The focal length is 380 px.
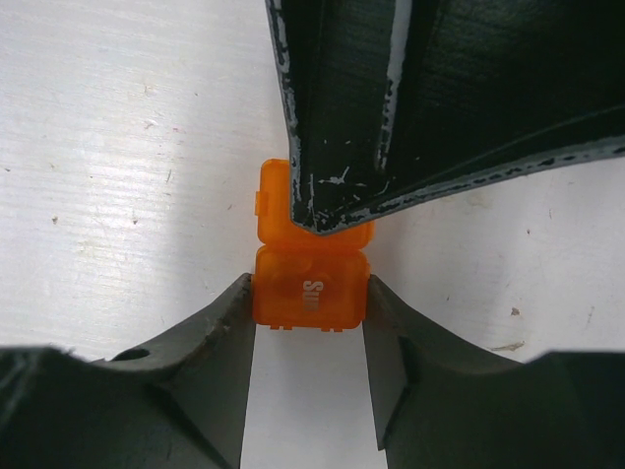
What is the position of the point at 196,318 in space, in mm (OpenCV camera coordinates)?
(-30, 22, 98)

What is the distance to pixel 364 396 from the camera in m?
0.164

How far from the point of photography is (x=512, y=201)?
15.9 cm

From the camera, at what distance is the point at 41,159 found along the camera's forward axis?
14.0 cm

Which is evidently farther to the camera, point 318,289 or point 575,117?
point 318,289

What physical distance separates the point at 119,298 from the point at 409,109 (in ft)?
0.426

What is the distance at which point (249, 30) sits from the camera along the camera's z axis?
0.141 metres

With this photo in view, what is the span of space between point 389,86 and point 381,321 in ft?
0.207

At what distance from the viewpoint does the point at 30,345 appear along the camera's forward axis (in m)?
0.148

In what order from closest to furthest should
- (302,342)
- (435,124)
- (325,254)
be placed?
(435,124) → (325,254) → (302,342)

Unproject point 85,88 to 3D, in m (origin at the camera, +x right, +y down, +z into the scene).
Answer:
(-0.082, -0.053, 0.138)

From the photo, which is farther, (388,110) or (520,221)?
(520,221)

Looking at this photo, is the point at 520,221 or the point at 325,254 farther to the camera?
the point at 520,221

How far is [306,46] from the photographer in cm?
7.3

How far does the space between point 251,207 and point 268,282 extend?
3.4cm

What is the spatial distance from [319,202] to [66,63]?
110mm

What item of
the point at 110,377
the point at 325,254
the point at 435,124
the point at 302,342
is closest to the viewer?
the point at 110,377

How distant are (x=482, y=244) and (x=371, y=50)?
0.376 ft

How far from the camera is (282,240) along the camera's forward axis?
0.421 feet

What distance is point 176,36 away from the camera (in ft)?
0.455

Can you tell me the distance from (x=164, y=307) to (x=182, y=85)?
85 mm

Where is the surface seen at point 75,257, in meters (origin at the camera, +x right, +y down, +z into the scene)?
(-0.090, 0.009, 0.145)

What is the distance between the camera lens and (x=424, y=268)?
0.522 feet
